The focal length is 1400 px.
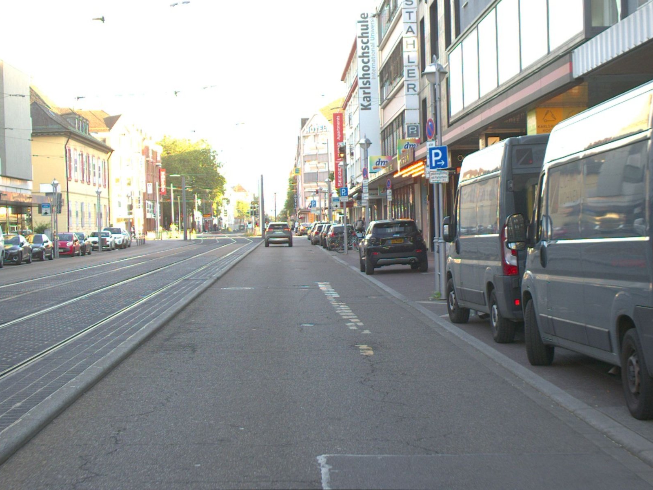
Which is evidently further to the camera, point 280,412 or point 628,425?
point 280,412

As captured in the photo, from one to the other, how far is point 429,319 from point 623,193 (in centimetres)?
1097

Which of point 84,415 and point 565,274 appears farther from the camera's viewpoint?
point 565,274

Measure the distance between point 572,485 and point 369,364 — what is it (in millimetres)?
6747

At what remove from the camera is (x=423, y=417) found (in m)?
10.9

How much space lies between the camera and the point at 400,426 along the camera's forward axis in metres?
10.5

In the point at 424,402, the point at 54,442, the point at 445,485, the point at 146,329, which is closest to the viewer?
the point at 445,485

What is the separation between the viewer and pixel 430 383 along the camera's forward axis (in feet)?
43.5

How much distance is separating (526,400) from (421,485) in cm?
405

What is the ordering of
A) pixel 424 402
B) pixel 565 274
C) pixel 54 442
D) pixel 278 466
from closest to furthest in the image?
pixel 278 466 < pixel 54 442 < pixel 424 402 < pixel 565 274

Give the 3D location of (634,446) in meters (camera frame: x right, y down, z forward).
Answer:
(2.06, 1.33, 9.35)

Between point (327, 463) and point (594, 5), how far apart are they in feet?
72.9

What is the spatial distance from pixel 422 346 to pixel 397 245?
22.6 meters

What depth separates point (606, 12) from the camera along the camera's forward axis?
82.3 feet

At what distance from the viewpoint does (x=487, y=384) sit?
517 inches

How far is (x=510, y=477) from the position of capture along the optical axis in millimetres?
8430

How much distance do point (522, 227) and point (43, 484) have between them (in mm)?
6975

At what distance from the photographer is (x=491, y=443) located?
9651 mm

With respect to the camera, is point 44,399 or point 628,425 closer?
point 628,425

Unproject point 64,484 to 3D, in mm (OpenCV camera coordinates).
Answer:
(-1532, 1387, 8157)

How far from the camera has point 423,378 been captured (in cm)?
1349

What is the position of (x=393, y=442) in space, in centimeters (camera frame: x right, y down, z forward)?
(46, 136, 967)

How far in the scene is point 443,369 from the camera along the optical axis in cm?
1442
